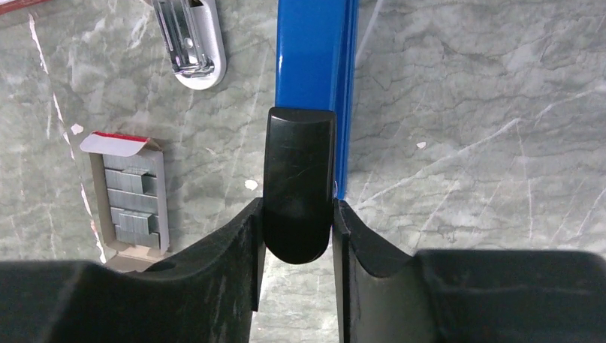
the surface at x=595, y=176 depth from viewpoint = 6.2 inches
the surface at x=290, y=212 depth value = 5.2 inches
Euclidean the surface at x=355, y=280–the surface at x=97, y=118 = 7.4 inches
depth of the surface at x=97, y=118 = 7.7 inches
the surface at x=348, y=4 camera depth = 4.8 inches
depth of the surface at x=399, y=184 = 7.0 inches
measured distance the surface at x=415, y=170 to the surface at x=348, y=4 = 3.6 inches
the surface at x=355, y=280 distance from lens = 3.1 inches
